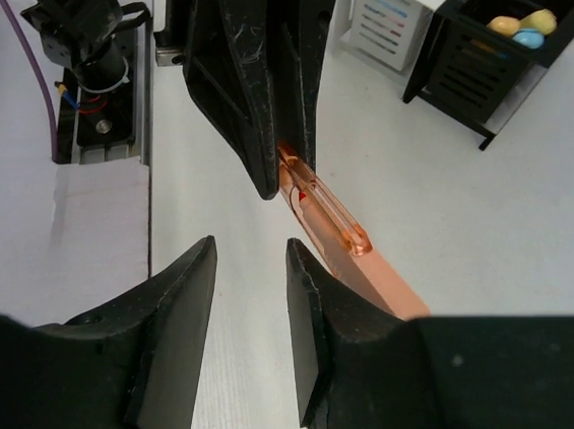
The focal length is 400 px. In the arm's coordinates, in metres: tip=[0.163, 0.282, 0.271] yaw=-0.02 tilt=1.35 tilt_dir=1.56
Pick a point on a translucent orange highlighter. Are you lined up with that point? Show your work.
Translucent orange highlighter: pixel (333, 231)
Where the gripper would land if lowered vertically: (275, 339)
Gap right in the picture ≈ 0.032 m
Gap up in the picture ≈ 0.007 m
Picture right, in the arm's axes = (cos(yaw), sin(yaw)) = (cos(-0.02), sin(-0.02)) = (1.000, -0.020)
Picture up, in the arm's axes = (-sin(yaw), cos(yaw)) = (0.020, 1.000)
Move = gap right × picture right + gap up × picture up = 0.032 × (1.000, -0.020) + 0.007 × (0.020, 1.000) = (0.032, 0.006) m
New position = tip + move = (0.163, 0.282) + (0.032, 0.006) = (0.195, 0.288) m
Distance to move = √(0.032² + 0.006²) = 0.033 m
Lined up (within 0.02 m)? 0.033 ≥ 0.02, so no
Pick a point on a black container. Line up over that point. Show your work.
Black container: pixel (468, 67)
Where the gripper would land if lowered vertically: (275, 339)
Gap right in the picture ≈ 0.192 m
Gap up in the picture ≈ 0.238 m
Picture right, in the arm's axes = (cos(yaw), sin(yaw)) = (cos(-0.02), sin(-0.02)) = (1.000, -0.020)
Picture up, in the arm's axes = (-sin(yaw), cos(yaw)) = (0.020, 1.000)
Move = gap right × picture right + gap up × picture up = 0.192 × (1.000, -0.020) + 0.238 × (0.020, 1.000) = (0.197, 0.234) m
New position = tip + move = (0.163, 0.282) + (0.197, 0.234) = (0.360, 0.516) m
Distance to move = √(0.197² + 0.234²) = 0.306 m
Lined up before moving (within 0.02 m)? 0.306 ≥ 0.02, so no
